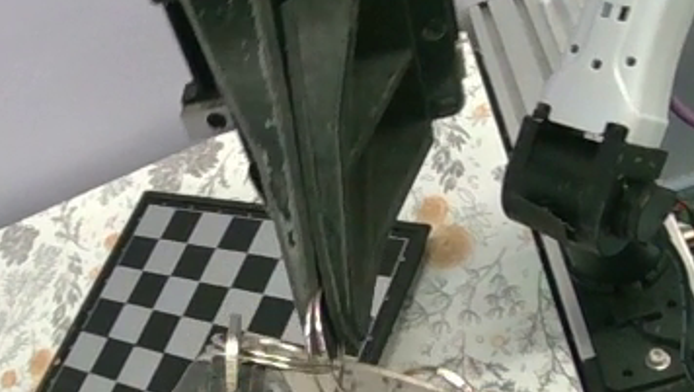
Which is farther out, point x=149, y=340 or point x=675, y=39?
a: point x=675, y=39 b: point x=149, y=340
b: point x=149, y=340
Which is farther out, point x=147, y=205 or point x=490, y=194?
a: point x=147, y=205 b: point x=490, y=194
a: point x=147, y=205
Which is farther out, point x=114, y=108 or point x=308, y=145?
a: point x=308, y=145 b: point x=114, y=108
b: point x=114, y=108
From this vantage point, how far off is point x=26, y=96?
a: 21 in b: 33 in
b: 33 in
